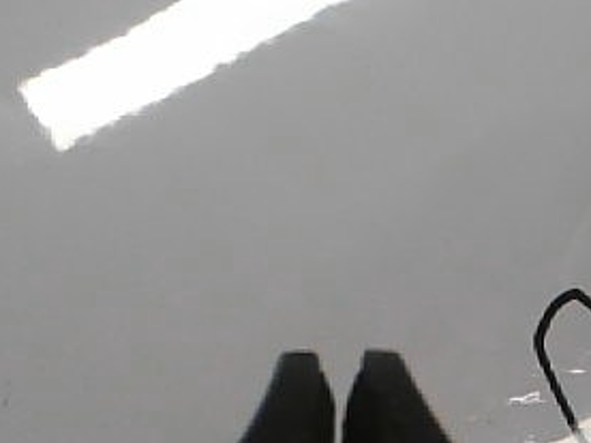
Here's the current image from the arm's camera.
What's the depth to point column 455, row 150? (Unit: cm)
37.1 centimeters
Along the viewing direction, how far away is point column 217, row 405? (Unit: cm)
33.7 centimeters
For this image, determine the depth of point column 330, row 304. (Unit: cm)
35.0 centimeters
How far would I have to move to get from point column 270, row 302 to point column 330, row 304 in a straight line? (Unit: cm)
2.0 centimeters
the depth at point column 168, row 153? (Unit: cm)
36.4 centimeters
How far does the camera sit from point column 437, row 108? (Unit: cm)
37.6 centimeters
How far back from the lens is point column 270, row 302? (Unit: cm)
34.9 centimeters
